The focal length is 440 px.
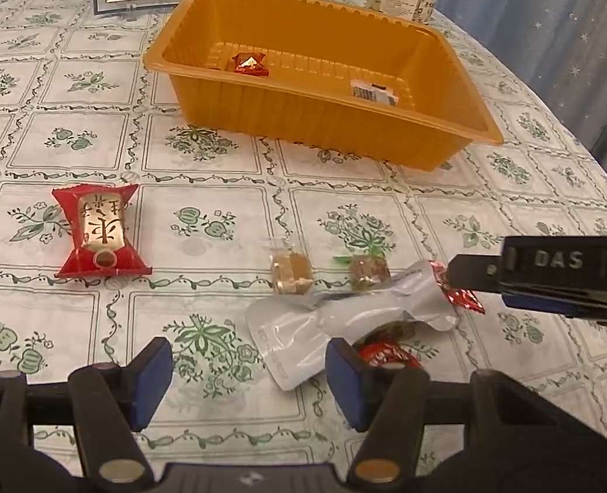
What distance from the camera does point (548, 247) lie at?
5.83 inches

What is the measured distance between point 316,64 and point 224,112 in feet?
0.568

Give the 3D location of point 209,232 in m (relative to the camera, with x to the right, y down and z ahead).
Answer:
(-0.056, -0.008, 0.259)

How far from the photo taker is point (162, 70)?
25.6cm

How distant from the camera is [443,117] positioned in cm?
37.9

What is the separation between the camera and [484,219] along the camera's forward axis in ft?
1.096

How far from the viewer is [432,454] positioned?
0.194m

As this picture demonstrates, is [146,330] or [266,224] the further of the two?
[266,224]

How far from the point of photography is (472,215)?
333mm

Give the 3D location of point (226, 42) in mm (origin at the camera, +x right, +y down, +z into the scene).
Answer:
(-77, -217, 423)

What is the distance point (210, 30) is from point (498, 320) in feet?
1.232

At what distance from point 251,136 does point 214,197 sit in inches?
3.03

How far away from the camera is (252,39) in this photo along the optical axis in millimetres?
423

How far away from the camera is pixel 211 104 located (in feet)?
0.988

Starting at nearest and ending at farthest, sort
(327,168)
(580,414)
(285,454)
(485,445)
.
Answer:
(485,445) → (285,454) → (580,414) → (327,168)

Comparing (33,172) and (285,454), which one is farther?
(33,172)

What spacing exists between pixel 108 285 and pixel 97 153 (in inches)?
4.60

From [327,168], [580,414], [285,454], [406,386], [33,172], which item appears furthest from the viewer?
[327,168]

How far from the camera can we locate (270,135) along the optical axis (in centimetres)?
33.1

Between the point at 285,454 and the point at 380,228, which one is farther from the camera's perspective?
the point at 380,228

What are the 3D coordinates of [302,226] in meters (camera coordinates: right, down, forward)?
(-0.001, -0.013, 0.280)

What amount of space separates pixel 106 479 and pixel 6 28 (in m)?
0.535

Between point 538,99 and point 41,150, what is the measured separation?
2.033 ft
